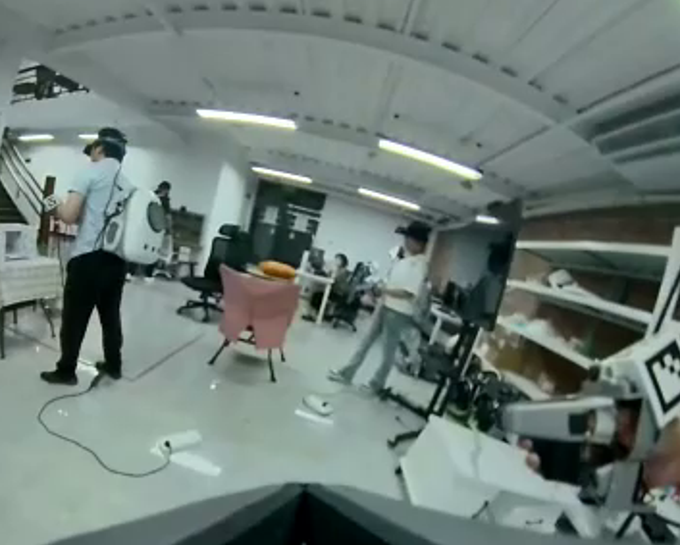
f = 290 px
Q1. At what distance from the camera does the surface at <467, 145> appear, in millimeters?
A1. 3699 millimeters.

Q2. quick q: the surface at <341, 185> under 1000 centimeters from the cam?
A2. Yes.

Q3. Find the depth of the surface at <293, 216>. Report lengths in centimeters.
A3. 528.6 centimeters.

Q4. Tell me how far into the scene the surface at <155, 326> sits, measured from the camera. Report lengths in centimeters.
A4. 267.5 centimeters.

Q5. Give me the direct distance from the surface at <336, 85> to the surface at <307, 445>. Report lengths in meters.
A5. 3.531 meters.

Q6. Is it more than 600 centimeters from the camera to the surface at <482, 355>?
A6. No.

